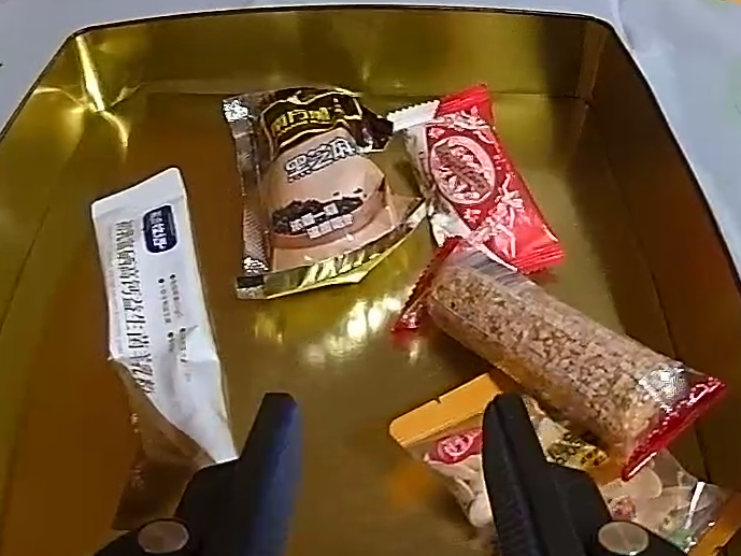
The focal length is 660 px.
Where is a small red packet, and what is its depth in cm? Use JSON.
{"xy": [480, 199], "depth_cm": 26.1}
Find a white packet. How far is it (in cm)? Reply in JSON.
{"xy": [157, 311], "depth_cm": 23.4}
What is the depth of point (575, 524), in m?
0.08
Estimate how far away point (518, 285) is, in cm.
21.4
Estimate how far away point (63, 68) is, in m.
0.29
